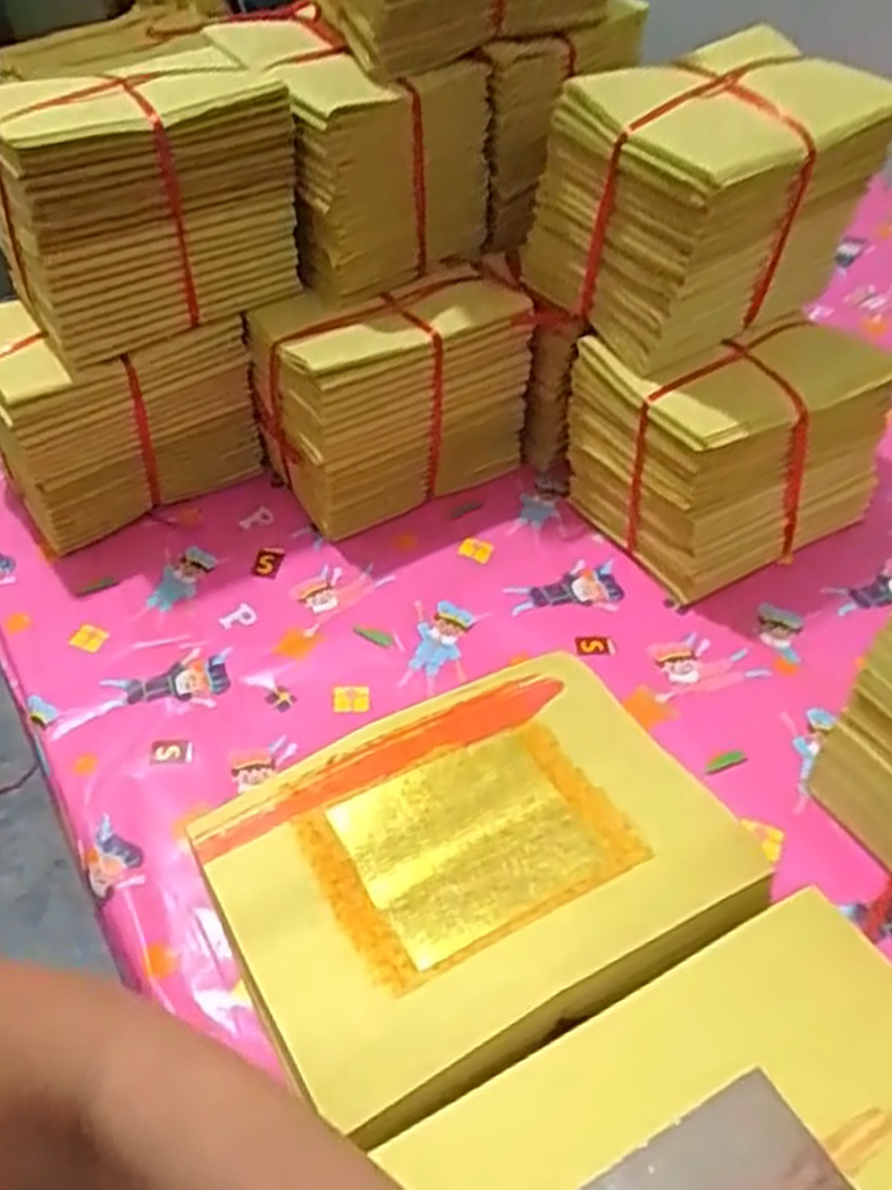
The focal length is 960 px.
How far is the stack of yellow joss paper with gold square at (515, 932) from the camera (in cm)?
45.9
